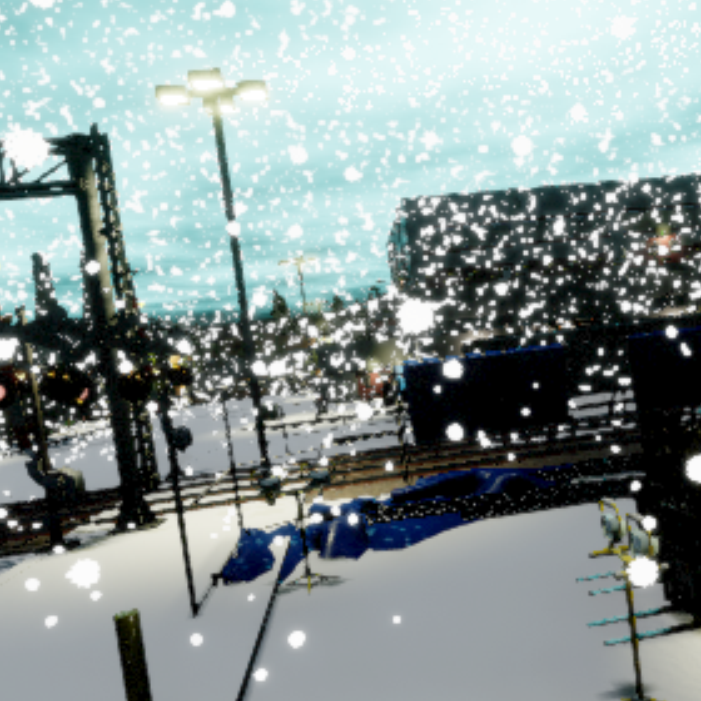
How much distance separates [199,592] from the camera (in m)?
12.6

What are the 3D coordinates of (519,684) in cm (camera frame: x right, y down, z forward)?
(168, 330, 750)

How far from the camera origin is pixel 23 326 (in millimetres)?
18071

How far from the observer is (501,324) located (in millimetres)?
59935

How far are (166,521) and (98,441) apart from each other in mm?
42934

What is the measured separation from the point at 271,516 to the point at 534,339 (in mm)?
17150

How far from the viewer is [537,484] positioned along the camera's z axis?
54.8 feet

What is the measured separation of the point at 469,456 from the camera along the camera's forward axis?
2296 centimetres

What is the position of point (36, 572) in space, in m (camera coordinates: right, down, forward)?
(-5.66, 4.23, 16.17)

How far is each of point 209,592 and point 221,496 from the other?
10170mm

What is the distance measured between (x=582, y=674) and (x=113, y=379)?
1426 centimetres

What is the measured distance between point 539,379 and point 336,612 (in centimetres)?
994

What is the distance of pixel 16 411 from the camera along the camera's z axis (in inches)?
716

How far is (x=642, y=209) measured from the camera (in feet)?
201

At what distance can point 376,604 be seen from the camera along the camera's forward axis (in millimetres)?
10938

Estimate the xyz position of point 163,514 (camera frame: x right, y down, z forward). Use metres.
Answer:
(-4.38, 4.15, 20.86)

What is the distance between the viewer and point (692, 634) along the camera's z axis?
7.87 metres
